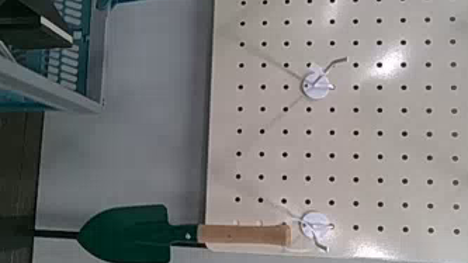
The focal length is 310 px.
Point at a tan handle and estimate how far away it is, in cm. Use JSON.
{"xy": [274, 235], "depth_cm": 28.3}
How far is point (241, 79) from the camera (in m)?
0.397
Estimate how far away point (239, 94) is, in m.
0.395
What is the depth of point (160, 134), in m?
0.432
